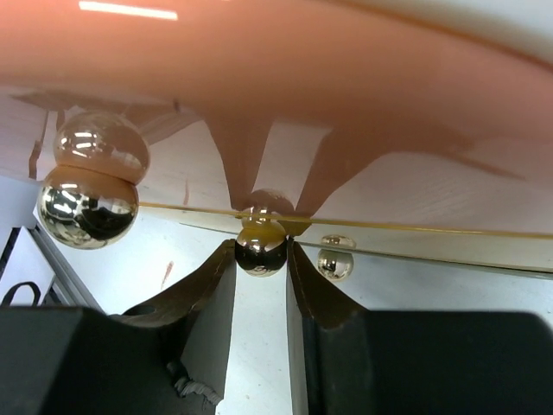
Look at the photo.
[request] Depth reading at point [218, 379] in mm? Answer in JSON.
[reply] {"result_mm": 98}
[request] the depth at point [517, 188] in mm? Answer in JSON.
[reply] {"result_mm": 75}
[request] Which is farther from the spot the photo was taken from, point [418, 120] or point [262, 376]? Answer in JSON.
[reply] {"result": "point [262, 376]"}
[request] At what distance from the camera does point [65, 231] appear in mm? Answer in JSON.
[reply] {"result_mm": 80}
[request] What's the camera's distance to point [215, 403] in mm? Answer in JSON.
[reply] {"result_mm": 95}
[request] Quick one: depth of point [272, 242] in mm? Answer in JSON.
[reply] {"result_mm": 137}
